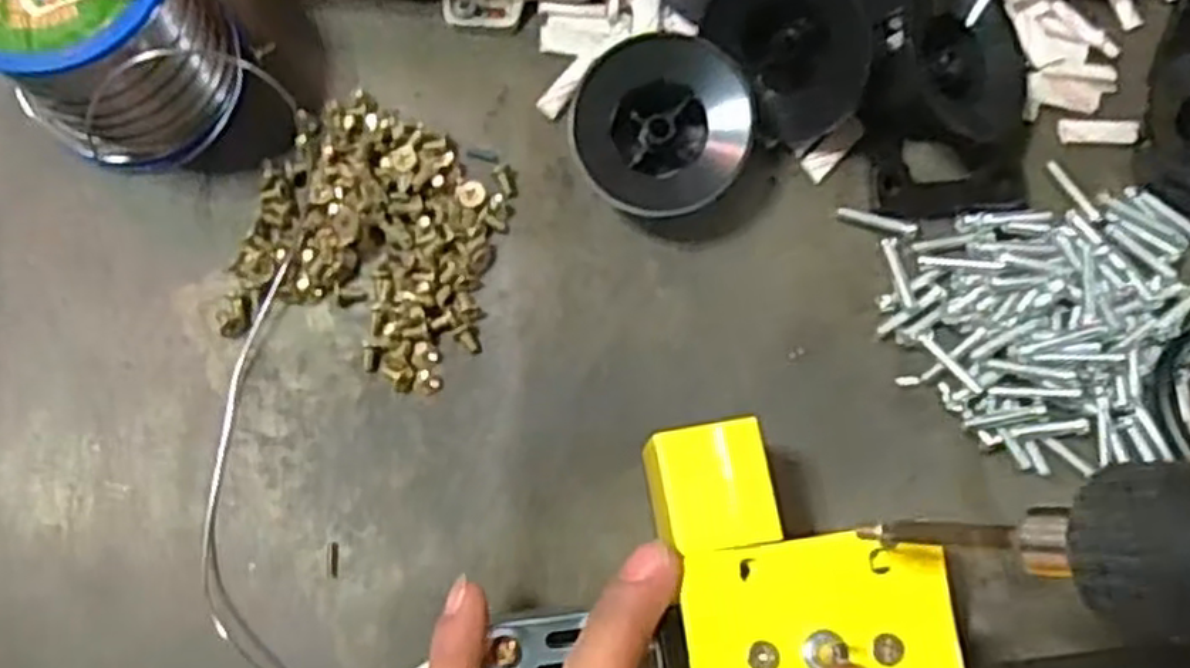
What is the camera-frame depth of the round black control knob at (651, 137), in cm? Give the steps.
Edges: (659, 31), (659, 221)
True size across the view ≈ 5.5 cm
Apparent size = 221 − 31 = 190 px
Focal length ≈ 960 px
Distance = focal length × true size ÷ apparent size = 960 × 5.5 ÷ 190 = 27.8 cm
